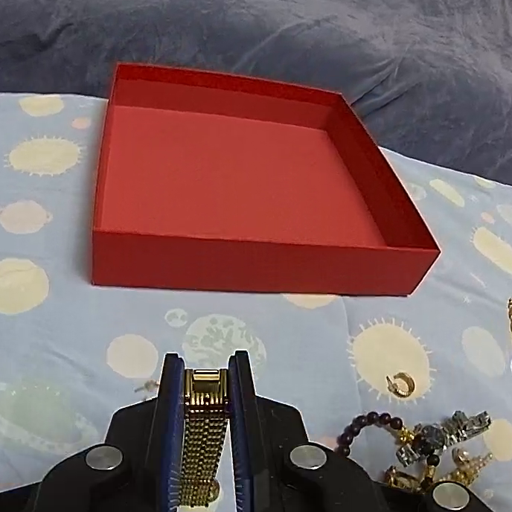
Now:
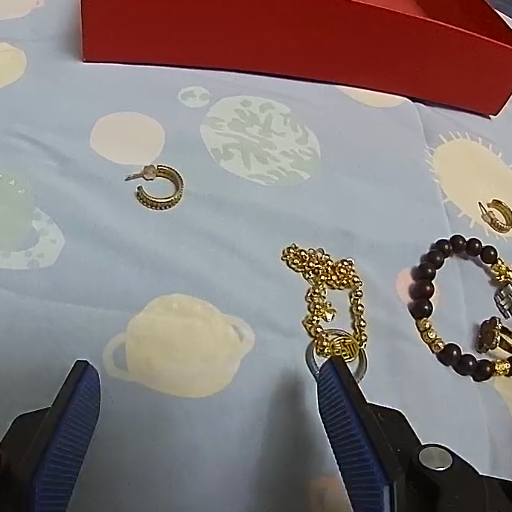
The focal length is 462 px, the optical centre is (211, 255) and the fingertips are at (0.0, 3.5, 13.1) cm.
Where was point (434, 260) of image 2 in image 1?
[353, 430]
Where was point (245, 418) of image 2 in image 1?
out of view
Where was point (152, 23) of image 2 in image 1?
[144, 263]
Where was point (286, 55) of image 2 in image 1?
[244, 279]
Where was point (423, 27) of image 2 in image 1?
[348, 252]
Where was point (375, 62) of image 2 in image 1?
[312, 276]
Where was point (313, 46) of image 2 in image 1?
[263, 272]
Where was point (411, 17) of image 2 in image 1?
[339, 247]
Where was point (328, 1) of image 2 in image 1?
[277, 245]
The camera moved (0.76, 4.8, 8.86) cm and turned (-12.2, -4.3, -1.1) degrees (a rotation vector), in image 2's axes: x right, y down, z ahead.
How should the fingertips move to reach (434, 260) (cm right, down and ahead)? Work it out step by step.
Match in image 1: (353, 430)
Lens distortion: too large to triangulate
Depth by eye: about 16.6 cm
Right of the camera: about 8.7 cm
Down from the camera: about 0.2 cm
Offset = (right, down, depth) - fingertips = (8.7, 0.2, 16.6) - (0.0, 3.5, 13.1) = (8.7, -3.3, 3.5) cm
Between the fingers? no
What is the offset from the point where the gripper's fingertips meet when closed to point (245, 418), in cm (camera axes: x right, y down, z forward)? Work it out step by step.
Match in image 1: out of view, so can't triangulate
Depth by eye: about 12.7 cm
Right of the camera: about 1.0 cm
Down from the camera: about 4.7 cm
Offset = (right, down, depth) - fingertips = (1.0, 4.7, 12.7) - (0.0, 3.5, 13.1) = (1.0, 1.2, -0.4) cm
Between the fingers? maybe
